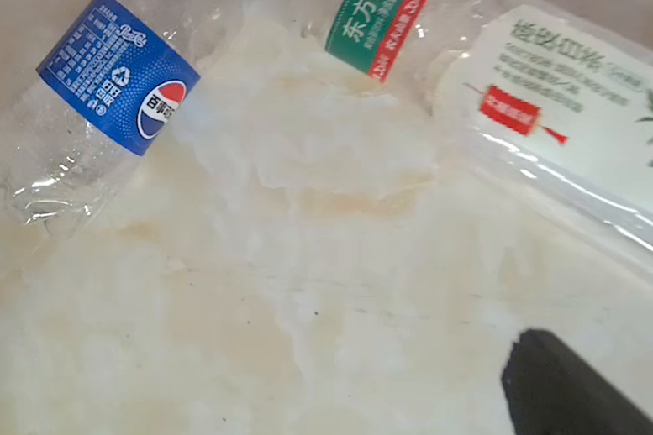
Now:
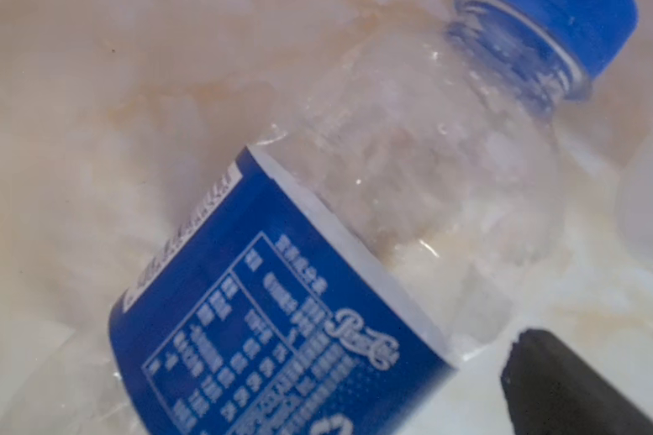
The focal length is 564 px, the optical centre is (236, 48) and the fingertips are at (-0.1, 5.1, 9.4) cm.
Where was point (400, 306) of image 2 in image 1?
[149, 24]
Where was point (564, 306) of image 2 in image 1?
[278, 76]
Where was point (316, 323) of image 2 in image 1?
[112, 31]
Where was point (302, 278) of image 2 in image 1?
[108, 17]
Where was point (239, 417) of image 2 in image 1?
[82, 70]
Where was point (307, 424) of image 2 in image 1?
[110, 71]
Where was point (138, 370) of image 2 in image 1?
[44, 68]
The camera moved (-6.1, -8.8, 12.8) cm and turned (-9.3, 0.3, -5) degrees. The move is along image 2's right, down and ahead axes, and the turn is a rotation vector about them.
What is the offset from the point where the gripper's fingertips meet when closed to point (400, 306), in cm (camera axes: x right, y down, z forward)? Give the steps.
Match in image 1: (149, 24)
Lens distortion: small
Corrected for the turn = (149, 24) rotated by (9.3, -0.3, 5) degrees = (151, -77)
Shift in y = -77 - 306 = -383 px
Pixels from centre = -77 - 48 = -125 px
Depth = (focal length * move down - pixels from centre * move ahead) / shift = (564 * (-8.8) - (-125) * 12.8) / (-383) = (-4963.2 - (-1600)) / (-383) = -3363.2 / (-383) = 8.8 cm
Right of the camera ≈ 2.6 cm
Down from the camera ≈ 3.8 cm
Offset = (right, down, depth) - fingertips = (2.6, 3.8, 8.8) - (-0.1, 5.1, 9.4) = (2.7, -1.3, -0.6) cm
Between the fingers? maybe
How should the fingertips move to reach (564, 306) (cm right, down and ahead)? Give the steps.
Match in image 1: (278, 76)
Lens distortion: small
Corrected for the turn = (278, 76) rotated by (9.3, -0.3, 5) degrees = (277, -12)
Shift in y = -12 - 306 = -318 px
Pixels from centre = -12 - 48 = -60 px
Depth = (focal length * move down - pixels from centre * move ahead) / shift = (564 * (-8.8) - (-60) * 12.8) / (-318) = (-4963.2 - (-768)) / (-318) = -4195.2 / (-318) = 13.2 cm
Right of the camera ≈ 7.7 cm
Down from the camera ≈ 5.7 cm
Offset = (right, down, depth) - fingertips = (7.7, 5.7, 13.2) - (-0.1, 5.1, 9.4) = (7.8, 0.6, 3.8) cm
Between the fingers? no
